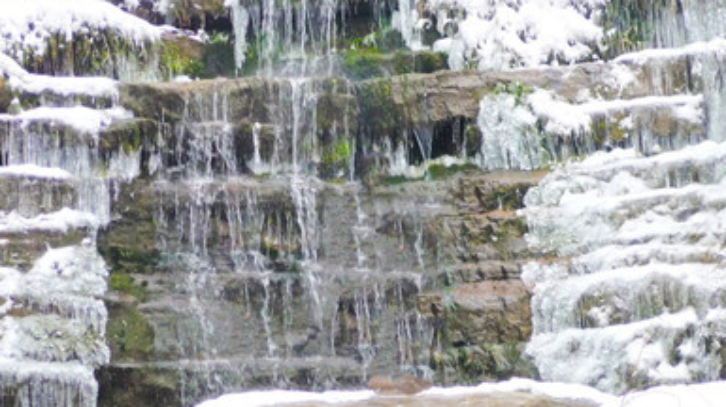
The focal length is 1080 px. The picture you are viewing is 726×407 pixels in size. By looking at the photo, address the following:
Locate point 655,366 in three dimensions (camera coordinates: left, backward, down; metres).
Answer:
(-1.91, -6.99, 1.07)

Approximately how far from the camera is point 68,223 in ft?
28.6

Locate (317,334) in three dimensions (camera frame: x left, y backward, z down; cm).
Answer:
(36, -868, 104)

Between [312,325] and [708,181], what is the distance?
3.33 metres

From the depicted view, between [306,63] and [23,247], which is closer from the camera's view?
[23,247]

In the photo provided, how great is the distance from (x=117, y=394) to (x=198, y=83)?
3.00m

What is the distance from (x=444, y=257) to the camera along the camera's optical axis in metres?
8.75

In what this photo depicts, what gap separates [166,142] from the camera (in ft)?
31.3

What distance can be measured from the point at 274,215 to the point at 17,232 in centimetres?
199

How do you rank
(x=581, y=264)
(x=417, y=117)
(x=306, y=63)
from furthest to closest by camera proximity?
1. (x=306, y=63)
2. (x=417, y=117)
3. (x=581, y=264)

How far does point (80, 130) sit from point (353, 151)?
2.37 m

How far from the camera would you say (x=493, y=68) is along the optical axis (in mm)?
10333

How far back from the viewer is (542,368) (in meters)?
7.61

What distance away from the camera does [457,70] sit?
9.97 m

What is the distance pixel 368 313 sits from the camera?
8611mm

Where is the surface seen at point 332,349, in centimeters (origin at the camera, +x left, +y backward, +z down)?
(24, -862, 116)

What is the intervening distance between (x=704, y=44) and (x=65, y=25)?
20.2 ft

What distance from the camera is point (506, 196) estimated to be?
8951 millimetres

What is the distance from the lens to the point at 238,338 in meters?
8.64

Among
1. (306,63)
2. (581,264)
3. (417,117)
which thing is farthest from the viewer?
(306,63)

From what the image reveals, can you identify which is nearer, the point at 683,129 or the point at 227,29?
the point at 683,129

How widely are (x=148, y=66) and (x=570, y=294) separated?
5.52 metres

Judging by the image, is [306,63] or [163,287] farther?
[306,63]
